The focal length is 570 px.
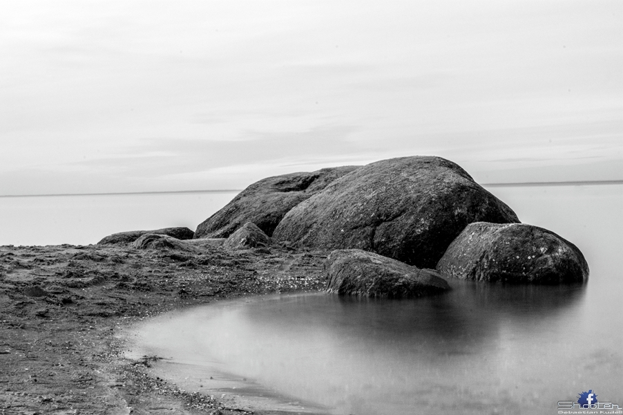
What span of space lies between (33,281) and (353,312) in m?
6.21

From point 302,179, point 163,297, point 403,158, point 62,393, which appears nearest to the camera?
point 62,393

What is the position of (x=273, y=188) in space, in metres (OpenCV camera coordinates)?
(-1.49, -0.75, 22.75)

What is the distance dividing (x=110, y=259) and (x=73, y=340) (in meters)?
5.38

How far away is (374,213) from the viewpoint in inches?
645

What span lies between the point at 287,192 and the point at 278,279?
28.2 ft

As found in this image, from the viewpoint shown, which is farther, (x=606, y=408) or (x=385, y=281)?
(x=385, y=281)

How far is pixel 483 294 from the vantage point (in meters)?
12.3

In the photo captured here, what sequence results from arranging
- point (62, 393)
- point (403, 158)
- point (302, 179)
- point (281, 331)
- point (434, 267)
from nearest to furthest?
1. point (62, 393)
2. point (281, 331)
3. point (434, 267)
4. point (403, 158)
5. point (302, 179)

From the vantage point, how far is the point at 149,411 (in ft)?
18.1

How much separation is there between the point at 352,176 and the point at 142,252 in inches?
300

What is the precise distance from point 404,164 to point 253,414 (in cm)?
1348

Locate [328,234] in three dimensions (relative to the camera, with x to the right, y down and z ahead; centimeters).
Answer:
(50, 80, 1683)

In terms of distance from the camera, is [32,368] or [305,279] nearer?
[32,368]

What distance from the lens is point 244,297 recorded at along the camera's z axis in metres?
12.1

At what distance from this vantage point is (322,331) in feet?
30.3

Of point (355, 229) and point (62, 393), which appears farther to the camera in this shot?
point (355, 229)

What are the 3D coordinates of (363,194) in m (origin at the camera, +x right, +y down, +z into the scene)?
(1.56, -0.38, 17.22)

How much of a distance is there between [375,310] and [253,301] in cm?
264

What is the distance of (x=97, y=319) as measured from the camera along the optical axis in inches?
383

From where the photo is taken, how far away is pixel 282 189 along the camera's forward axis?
2256 centimetres

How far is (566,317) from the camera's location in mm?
10312

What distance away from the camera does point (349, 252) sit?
1320cm
